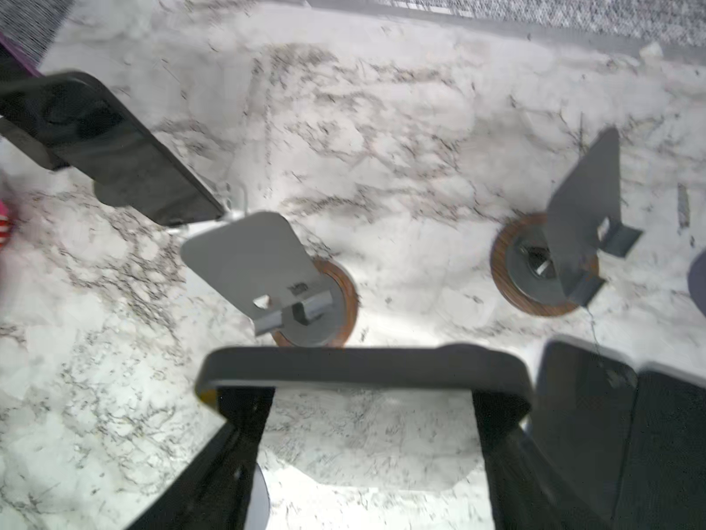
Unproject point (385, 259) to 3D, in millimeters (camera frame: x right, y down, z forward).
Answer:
(34, -6, 303)

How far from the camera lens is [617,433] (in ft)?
0.776

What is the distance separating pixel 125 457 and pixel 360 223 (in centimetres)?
32.5

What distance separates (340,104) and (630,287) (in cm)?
34.0

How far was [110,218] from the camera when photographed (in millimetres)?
370

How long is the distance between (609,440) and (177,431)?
0.392 metres

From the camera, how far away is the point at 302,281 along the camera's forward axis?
22.6cm

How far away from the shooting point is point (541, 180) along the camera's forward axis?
0.288m

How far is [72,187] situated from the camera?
388 millimetres

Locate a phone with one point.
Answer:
(367, 367)

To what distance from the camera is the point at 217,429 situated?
30.4 centimetres

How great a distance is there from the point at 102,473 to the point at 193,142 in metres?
0.346

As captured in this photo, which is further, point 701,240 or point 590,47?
point 590,47

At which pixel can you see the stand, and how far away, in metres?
[252, 256], 0.194 metres

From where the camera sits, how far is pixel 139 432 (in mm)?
318

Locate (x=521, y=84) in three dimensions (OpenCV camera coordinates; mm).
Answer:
(184, -185, 308)

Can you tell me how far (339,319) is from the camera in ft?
0.954

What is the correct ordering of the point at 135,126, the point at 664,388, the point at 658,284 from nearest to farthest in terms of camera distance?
the point at 135,126
the point at 664,388
the point at 658,284

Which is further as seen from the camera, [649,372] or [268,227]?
[649,372]
